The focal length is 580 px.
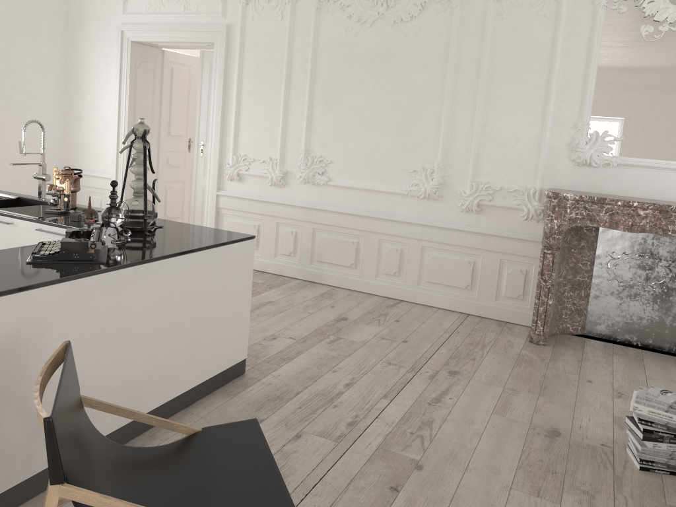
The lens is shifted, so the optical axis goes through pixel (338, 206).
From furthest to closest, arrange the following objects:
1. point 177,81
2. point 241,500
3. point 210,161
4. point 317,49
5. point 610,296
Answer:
1. point 177,81
2. point 210,161
3. point 317,49
4. point 610,296
5. point 241,500

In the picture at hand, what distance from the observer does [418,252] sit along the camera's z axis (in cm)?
554

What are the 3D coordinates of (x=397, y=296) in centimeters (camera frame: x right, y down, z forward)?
(58, 87, 566)

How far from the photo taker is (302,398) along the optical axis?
3407 mm

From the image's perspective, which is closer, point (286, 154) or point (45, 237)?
point (45, 237)

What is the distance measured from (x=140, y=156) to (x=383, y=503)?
7.27 feet

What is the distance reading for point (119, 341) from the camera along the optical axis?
8.70 ft

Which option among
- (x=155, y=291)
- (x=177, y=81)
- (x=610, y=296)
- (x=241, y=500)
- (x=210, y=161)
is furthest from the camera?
(x=177, y=81)

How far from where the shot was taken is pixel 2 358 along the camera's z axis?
2127 mm

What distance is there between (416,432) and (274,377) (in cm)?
99

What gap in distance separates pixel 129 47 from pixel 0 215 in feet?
12.5

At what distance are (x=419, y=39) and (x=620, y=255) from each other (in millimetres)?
2586

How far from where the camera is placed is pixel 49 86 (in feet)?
23.4

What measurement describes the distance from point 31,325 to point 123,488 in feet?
2.48

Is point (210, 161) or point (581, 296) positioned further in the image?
point (210, 161)

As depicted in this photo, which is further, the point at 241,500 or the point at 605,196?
the point at 605,196

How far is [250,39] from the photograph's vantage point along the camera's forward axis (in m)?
6.16

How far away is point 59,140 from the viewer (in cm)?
737

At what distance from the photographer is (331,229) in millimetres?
5917

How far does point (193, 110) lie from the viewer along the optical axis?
26.1ft

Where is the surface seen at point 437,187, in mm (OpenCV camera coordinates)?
(915, -181, 5377)

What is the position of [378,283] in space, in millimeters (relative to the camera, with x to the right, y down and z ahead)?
(399, 753, 5730)

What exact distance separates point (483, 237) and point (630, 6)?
2220 millimetres
